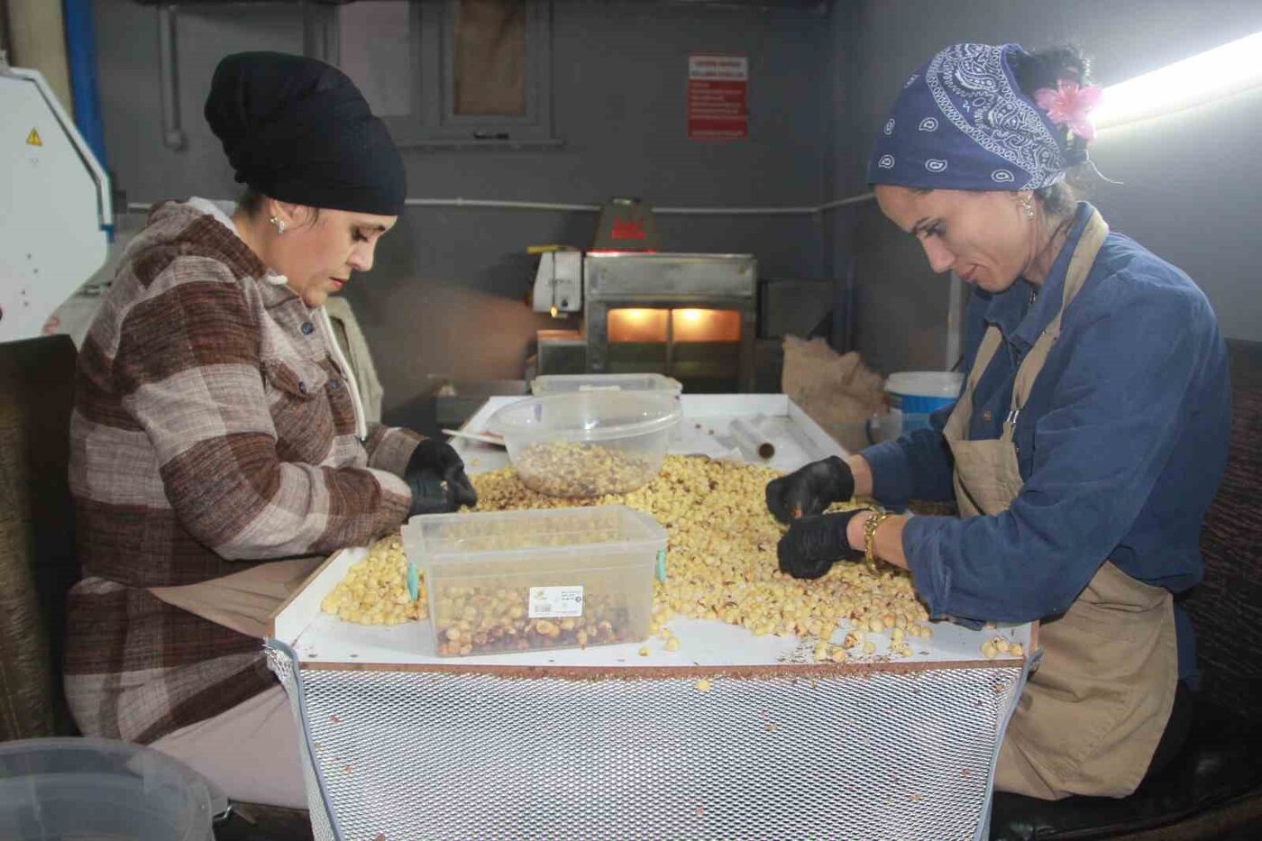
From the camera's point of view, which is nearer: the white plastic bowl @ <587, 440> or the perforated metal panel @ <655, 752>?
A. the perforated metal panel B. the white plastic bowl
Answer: A.
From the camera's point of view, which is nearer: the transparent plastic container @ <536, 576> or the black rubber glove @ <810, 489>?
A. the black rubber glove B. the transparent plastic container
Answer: B.
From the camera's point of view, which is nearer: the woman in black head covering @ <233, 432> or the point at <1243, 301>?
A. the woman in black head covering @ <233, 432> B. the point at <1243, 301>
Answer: A.
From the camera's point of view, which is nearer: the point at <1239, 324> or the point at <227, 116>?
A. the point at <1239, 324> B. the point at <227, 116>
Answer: B.
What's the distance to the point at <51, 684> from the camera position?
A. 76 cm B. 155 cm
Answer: B.
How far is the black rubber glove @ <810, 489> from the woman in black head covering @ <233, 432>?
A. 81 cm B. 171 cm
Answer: A.
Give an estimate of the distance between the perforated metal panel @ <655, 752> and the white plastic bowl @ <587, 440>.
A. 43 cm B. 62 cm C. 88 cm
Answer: B.
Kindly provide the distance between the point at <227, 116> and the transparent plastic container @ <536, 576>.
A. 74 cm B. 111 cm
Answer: A.
